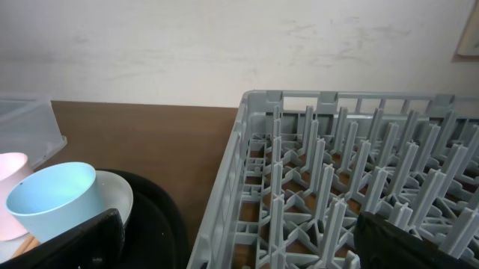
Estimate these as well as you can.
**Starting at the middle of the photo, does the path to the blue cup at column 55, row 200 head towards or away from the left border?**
towards

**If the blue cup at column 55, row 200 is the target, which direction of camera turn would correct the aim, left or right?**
left

